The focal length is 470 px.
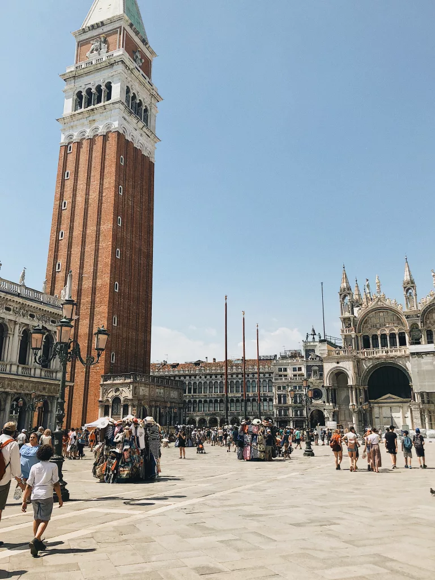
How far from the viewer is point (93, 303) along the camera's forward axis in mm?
44625

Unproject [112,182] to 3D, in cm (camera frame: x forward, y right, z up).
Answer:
(4731, -1056, 1091)

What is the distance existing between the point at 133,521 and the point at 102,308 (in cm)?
3629

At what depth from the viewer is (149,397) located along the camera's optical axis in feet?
140

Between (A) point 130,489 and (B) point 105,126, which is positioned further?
(B) point 105,126

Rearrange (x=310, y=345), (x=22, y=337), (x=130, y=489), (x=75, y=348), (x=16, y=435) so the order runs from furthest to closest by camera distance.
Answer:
(x=310, y=345) > (x=22, y=337) > (x=16, y=435) > (x=75, y=348) > (x=130, y=489)

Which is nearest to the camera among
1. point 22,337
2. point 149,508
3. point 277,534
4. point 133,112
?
point 277,534

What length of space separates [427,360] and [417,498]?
44.4 metres

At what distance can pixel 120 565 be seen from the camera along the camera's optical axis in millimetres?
6246

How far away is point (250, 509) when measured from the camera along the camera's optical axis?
10.2 metres

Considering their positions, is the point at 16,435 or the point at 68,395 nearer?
the point at 16,435

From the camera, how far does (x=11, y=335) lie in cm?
3095

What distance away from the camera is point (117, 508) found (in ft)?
33.9

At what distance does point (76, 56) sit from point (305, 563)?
60.0 m

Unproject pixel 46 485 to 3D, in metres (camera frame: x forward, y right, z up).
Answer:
(7.17, -2.62, -2.99)

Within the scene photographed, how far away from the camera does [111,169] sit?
47.8 metres

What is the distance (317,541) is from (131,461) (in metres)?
8.90

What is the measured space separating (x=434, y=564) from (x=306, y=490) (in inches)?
285

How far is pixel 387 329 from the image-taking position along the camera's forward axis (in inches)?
2206

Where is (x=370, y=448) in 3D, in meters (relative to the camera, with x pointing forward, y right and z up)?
(18.88, 6.18, -6.38)

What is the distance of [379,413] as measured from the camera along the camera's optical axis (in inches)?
2141

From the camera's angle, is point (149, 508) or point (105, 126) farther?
point (105, 126)

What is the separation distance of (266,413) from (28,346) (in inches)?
1866
